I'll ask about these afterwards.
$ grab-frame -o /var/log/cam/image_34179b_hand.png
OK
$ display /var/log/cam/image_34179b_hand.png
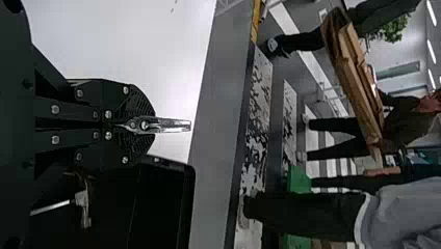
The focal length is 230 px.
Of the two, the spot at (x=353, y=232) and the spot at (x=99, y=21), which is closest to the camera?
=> the spot at (x=99, y=21)
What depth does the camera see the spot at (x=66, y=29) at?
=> 1.3 feet
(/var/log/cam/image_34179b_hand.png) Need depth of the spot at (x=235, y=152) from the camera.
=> 6.4 feet
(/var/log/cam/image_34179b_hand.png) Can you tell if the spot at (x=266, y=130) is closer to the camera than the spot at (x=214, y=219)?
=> no
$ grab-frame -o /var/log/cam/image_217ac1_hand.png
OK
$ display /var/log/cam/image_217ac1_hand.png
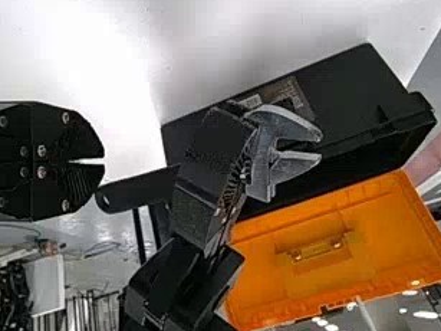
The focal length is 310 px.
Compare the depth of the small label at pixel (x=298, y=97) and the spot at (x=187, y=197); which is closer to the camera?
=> the spot at (x=187, y=197)
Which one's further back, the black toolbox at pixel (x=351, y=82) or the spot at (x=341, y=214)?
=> the spot at (x=341, y=214)
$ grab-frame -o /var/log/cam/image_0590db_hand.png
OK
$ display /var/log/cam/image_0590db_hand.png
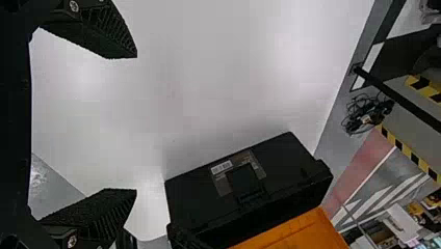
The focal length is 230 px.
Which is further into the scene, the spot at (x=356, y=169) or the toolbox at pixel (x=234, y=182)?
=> the spot at (x=356, y=169)
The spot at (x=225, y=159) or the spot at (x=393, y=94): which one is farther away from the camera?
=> the spot at (x=393, y=94)
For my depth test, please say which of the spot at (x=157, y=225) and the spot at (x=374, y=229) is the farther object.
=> the spot at (x=374, y=229)
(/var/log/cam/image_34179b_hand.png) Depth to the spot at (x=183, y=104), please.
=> 1.8 feet
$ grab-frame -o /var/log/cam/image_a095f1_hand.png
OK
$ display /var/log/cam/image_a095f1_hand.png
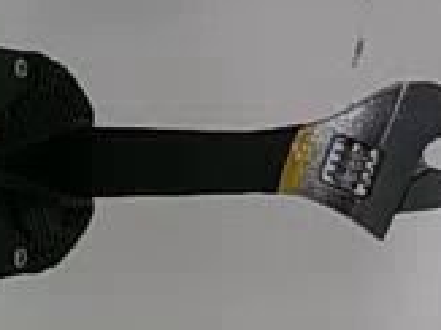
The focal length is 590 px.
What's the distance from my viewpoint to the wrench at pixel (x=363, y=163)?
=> 0.6 feet
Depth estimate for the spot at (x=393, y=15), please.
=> 1.0 feet
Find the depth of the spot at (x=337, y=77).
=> 1.1 feet
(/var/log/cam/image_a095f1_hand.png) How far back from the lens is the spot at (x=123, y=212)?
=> 1.1 feet
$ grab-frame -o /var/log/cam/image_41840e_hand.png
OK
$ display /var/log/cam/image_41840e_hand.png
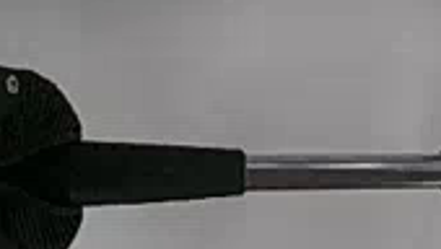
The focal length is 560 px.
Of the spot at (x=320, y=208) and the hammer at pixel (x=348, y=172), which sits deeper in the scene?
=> the spot at (x=320, y=208)
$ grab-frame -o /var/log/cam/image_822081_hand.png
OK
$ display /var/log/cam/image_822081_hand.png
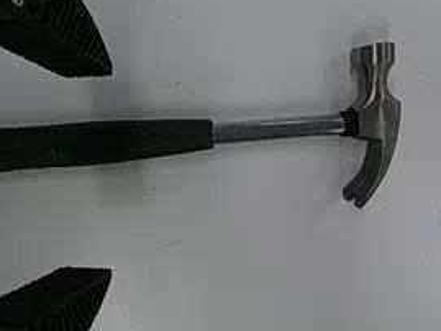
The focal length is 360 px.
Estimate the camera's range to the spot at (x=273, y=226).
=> 0.8 feet
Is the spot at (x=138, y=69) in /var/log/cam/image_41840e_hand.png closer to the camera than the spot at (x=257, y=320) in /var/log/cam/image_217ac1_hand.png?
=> yes
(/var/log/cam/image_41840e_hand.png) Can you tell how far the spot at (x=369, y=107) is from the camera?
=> 1.0 feet
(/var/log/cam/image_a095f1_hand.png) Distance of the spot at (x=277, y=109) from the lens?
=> 1.1 feet
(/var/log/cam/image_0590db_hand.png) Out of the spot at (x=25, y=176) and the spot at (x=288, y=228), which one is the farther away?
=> the spot at (x=288, y=228)
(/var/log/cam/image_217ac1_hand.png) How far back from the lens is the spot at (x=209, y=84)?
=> 1.4 feet
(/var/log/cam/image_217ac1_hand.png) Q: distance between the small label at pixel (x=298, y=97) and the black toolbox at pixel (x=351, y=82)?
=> 0.2 feet
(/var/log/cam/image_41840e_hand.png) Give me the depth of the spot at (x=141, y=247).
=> 1.0 feet
